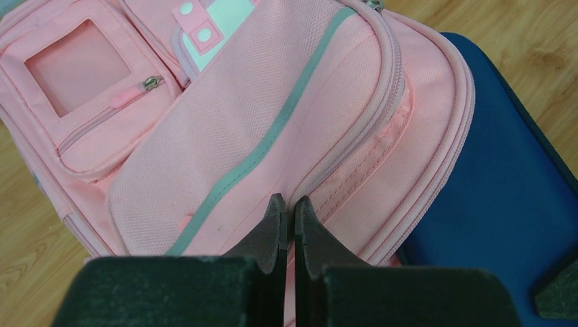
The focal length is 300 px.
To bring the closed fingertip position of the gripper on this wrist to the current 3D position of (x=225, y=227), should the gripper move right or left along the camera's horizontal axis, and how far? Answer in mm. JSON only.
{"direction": "left", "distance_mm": 35}

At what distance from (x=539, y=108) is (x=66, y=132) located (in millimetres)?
495

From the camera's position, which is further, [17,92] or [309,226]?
[17,92]

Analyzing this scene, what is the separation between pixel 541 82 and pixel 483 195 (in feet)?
0.970

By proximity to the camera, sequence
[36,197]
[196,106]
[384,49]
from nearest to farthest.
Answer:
[384,49] → [196,106] → [36,197]

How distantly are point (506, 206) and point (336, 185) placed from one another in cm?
10.7

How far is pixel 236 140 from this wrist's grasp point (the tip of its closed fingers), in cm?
4.6

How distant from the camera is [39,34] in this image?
0.257 m

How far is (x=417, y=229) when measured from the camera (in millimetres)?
177

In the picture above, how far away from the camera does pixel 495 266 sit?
0.543 ft

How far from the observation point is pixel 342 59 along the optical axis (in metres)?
0.140

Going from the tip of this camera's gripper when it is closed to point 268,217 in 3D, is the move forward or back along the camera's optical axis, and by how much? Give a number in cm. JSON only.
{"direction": "back", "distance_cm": 3.9}

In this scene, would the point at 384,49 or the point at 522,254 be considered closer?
the point at 384,49

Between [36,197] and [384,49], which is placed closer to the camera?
[384,49]

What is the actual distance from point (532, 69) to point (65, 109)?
51.0 cm

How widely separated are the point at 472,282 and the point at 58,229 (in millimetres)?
443

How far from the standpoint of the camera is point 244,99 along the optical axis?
6.45 inches

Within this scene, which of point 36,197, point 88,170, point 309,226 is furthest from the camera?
point 36,197

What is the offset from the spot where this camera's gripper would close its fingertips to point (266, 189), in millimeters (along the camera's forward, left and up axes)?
(0, 12, 6)

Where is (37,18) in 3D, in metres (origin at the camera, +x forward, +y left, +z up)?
(0.259, 0.229, 0.131)

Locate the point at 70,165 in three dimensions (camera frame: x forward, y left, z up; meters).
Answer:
(0.230, 0.177, 0.000)

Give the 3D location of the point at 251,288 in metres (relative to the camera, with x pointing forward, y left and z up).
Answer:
(0.035, 0.005, -0.014)

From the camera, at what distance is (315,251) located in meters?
0.080

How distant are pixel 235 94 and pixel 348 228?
96mm

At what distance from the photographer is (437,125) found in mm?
133

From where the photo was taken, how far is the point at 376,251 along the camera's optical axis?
134 millimetres

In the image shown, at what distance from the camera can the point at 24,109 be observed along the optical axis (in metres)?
0.243
